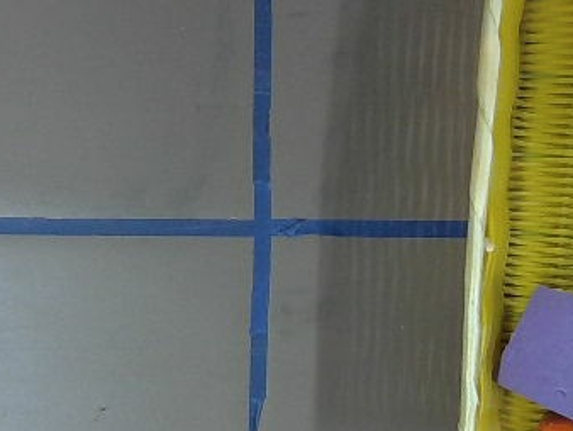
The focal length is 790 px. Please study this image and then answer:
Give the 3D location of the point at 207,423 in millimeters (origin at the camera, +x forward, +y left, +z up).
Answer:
(460, 47, -124)

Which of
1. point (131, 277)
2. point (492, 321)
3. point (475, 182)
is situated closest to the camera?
point (475, 182)

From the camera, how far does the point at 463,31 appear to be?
0.460 m

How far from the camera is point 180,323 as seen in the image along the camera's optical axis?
1.497ft

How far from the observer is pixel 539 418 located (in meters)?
0.455

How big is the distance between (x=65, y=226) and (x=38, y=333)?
0.066 meters

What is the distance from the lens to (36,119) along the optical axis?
446 millimetres

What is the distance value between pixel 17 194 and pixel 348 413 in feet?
0.763

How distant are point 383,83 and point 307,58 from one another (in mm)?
45

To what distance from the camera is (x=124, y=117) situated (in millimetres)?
449

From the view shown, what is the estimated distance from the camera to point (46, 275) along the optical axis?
1.477 ft

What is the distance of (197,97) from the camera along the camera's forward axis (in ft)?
1.481

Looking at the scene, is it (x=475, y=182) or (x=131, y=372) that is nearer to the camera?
(x=475, y=182)

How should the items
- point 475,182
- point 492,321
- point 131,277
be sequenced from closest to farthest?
point 475,182
point 492,321
point 131,277

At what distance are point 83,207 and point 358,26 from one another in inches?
7.33

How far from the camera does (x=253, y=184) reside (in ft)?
1.495

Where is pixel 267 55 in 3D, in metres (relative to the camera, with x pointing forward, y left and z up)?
(0.453, 0.011, 0.090)

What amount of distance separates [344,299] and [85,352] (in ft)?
0.512

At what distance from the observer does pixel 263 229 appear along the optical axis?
18.00 inches

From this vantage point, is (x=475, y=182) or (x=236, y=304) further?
(x=236, y=304)

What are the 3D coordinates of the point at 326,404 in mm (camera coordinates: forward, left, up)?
(464, -24, -112)

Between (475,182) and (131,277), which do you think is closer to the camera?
(475,182)

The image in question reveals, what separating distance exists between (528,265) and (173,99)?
22.2cm
